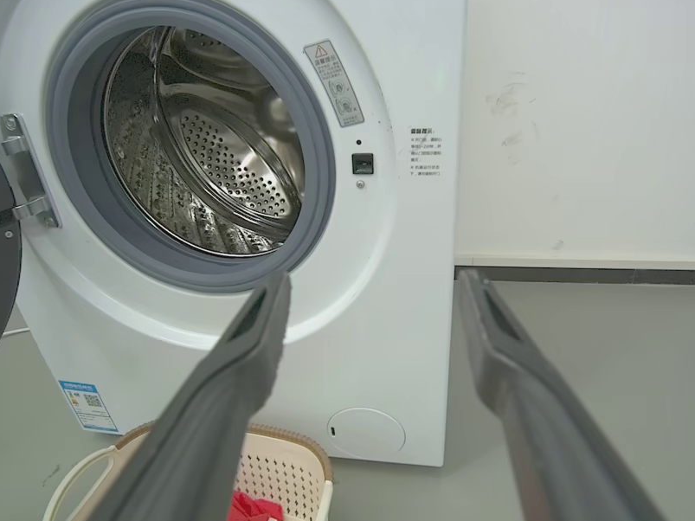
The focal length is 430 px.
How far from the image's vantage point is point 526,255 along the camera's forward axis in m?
1.069

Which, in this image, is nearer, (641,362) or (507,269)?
(641,362)

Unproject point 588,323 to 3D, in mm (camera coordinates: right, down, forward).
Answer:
(538, 141, 937)

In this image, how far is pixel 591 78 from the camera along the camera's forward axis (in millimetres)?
863

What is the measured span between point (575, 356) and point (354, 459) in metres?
0.504

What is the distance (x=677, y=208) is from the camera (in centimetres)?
94.6

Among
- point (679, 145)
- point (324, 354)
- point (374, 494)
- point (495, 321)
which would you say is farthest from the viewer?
point (679, 145)

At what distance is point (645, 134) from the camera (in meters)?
0.891

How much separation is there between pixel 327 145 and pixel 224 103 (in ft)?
1.556

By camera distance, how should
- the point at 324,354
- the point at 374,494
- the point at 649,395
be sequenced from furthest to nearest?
the point at 649,395 > the point at 374,494 > the point at 324,354

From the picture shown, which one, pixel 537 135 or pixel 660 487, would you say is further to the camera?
pixel 537 135

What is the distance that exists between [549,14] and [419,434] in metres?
0.826

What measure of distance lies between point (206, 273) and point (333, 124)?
26.2 cm

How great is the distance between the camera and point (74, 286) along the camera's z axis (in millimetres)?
591

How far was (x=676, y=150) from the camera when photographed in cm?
89.3

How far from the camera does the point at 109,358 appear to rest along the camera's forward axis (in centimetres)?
64.0

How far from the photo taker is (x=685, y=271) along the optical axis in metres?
1.005

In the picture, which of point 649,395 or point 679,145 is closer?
point 649,395

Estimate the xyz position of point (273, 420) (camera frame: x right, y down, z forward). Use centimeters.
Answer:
(-11.0, 23.6, 64.0)

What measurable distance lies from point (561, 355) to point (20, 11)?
98.5 cm

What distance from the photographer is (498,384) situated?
3.30 inches

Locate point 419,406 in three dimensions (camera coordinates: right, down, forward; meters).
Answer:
(0.096, 0.198, 0.578)

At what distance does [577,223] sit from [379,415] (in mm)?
718
